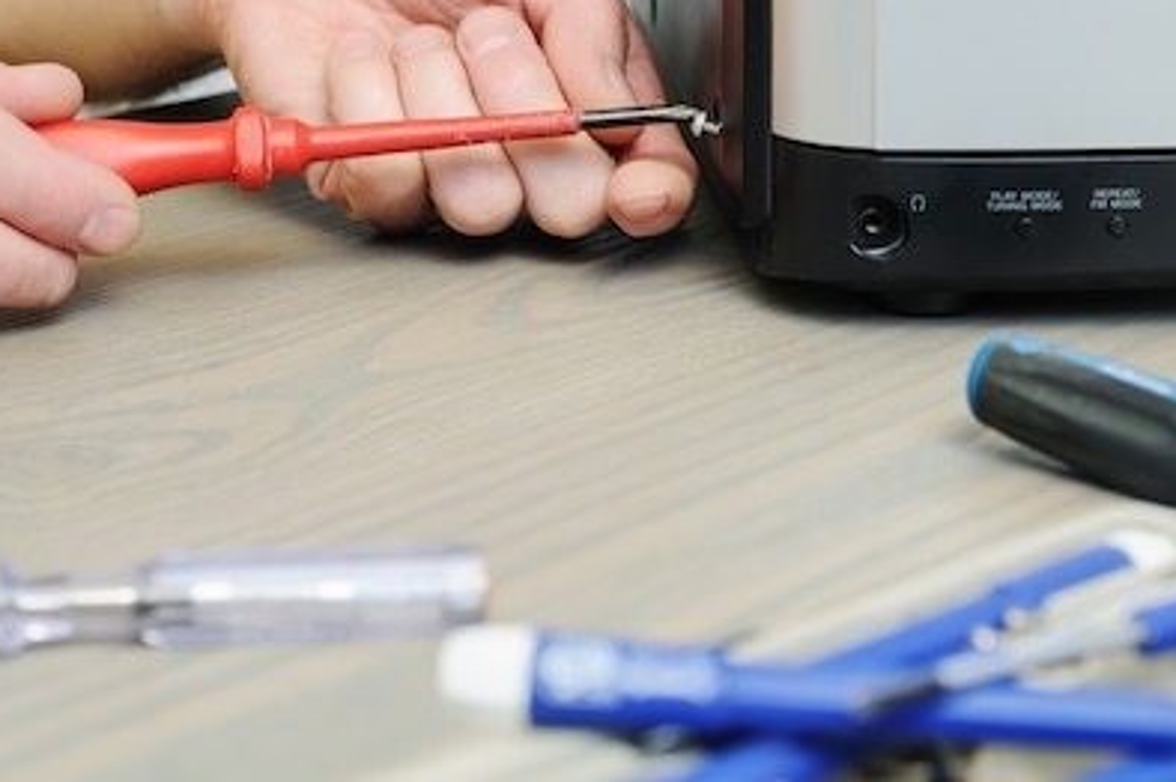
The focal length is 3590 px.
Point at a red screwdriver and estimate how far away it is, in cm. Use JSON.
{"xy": [305, 141], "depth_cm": 83.5}
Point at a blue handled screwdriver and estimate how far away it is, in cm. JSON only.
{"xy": [1147, 434], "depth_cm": 70.9}
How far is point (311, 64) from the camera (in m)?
0.898
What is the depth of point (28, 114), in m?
0.823
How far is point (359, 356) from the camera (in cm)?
79.3
